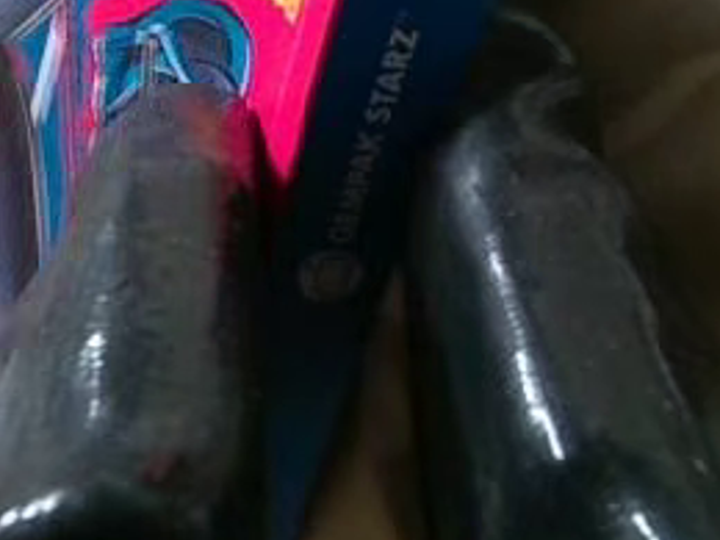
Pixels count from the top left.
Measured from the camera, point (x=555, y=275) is 2.7 inches away.
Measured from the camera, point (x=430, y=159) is 3.1 inches away.
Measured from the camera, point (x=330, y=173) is 3.2 inches away.
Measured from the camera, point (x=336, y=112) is 3.1 inches away.
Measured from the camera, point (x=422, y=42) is 3.1 inches away.
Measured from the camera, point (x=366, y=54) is 3.1 inches away.
